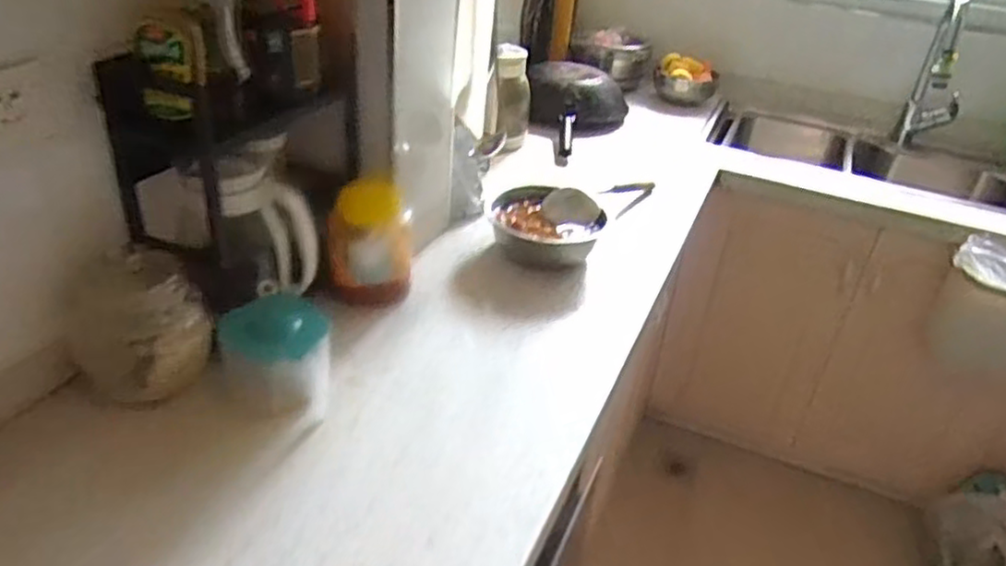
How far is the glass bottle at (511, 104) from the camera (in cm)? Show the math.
Endpoints: (512, 44), (512, 151)
Physical size ≈ 23.1 cm
Size in the image = 151 − 44 = 107 px
Focal length ≈ 720 px
Depth = focal length × physical size ÷ size in the image = 720 × 23.1 ÷ 107 = 155.4 cm
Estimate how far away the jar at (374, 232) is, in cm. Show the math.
Endpoints: (371, 174), (371, 305)
Physical size ≈ 18.6 cm
Size in the image = 305 − 174 = 131 px
Depth = focal length × physical size ÷ size in the image = 720 × 18.6 ÷ 131 = 102.2 cm
